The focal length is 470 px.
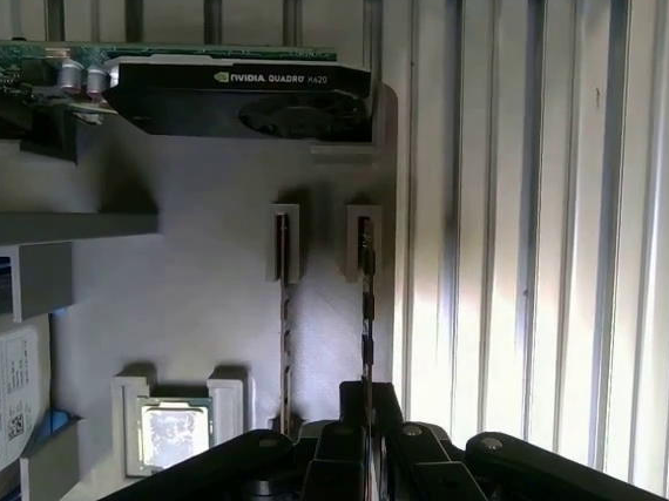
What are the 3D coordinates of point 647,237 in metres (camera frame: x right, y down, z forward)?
(0.157, -0.006, 0.230)

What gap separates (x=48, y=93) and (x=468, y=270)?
19.4cm

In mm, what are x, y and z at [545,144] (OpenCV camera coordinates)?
(103, -52, 226)

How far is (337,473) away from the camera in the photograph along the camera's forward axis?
0.093 metres

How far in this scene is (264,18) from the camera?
0.223m

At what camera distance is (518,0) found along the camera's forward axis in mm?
220

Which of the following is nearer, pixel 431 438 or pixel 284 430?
pixel 431 438

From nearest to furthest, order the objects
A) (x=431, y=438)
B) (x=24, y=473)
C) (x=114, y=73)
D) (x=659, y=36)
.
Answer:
(x=431, y=438), (x=114, y=73), (x=24, y=473), (x=659, y=36)

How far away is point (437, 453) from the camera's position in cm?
10.3

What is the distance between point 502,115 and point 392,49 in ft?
0.204

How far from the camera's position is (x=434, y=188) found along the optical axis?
0.747ft

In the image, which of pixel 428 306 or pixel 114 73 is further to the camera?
pixel 428 306

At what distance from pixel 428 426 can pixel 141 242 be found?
16.8 centimetres

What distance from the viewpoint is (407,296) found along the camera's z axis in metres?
0.232

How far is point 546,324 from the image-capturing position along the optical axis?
234mm

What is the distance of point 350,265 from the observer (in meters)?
0.223

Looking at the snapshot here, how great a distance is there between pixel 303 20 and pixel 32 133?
0.133 m

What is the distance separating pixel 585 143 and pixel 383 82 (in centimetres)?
10.4

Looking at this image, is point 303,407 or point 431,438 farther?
point 303,407

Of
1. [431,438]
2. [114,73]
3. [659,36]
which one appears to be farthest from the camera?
[659,36]

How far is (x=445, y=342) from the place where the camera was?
0.769 ft

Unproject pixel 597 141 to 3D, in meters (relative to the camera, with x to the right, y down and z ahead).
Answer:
(0.129, -0.054, 0.226)
